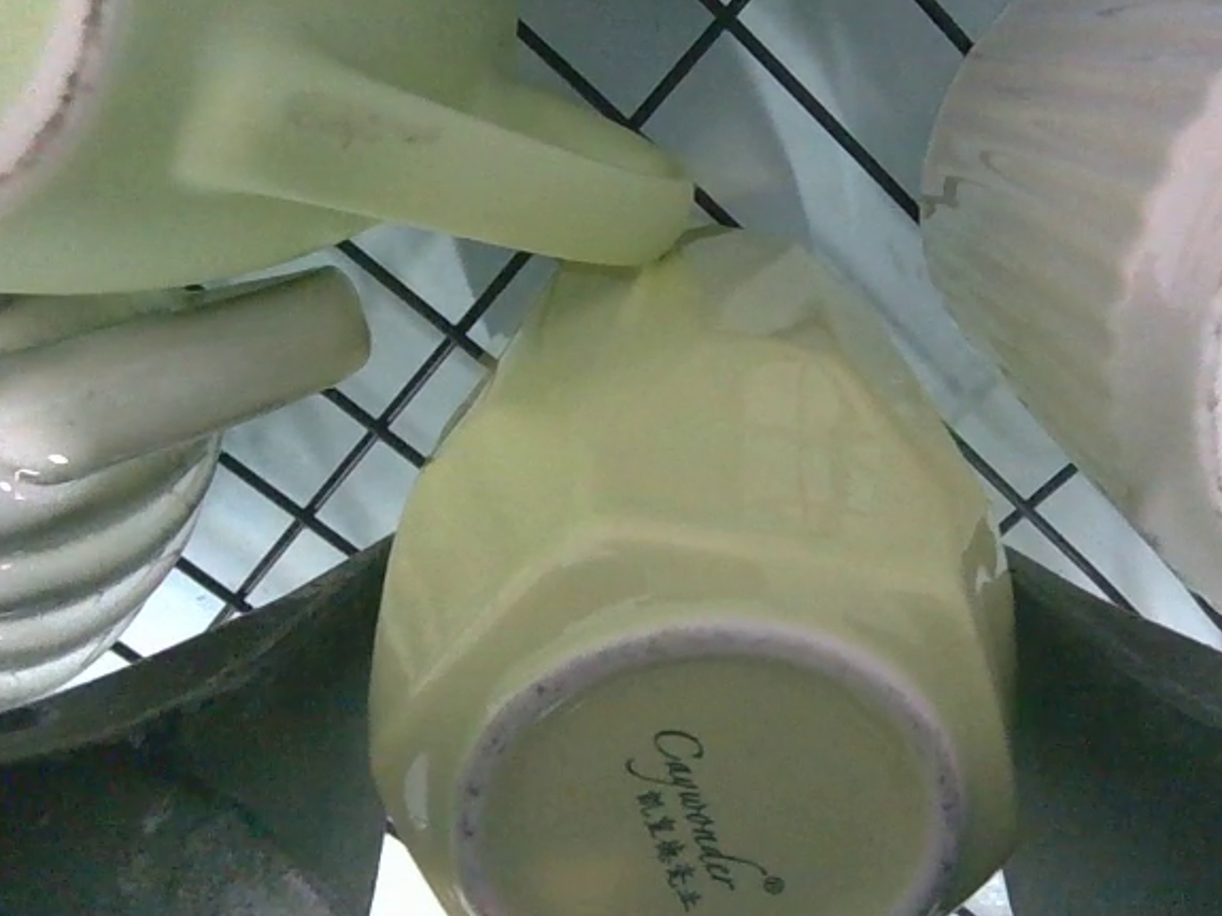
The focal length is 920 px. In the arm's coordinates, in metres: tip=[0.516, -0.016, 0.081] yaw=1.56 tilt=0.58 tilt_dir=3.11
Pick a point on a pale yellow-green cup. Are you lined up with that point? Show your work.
Pale yellow-green cup: pixel (111, 111)
Spot straight below the gripper: (688, 546)
Offset right in the picture ≈ -0.047 m
Offset up in the picture ≈ 0.064 m
Picture right, in the arm's axes = (cos(yaw), sin(yaw)) = (cos(1.56), sin(1.56)) = (0.011, 1.000)
Picture up, in the arm's axes = (-sin(yaw), cos(yaw)) = (-1.000, 0.011)
Move = offset right · picture right + offset up · picture up = -0.047 · (0.011, 1.000) + 0.064 · (-1.000, 0.011) = (-0.065, -0.046) m
Target = tip + move = (0.516, -0.016) + (-0.065, -0.046) = (0.451, -0.062) m
Distance to move = √((-0.065)² + (-0.046)²) = 0.080 m
Lined up (within 0.02 m)? 0.080 ≥ 0.02, so no
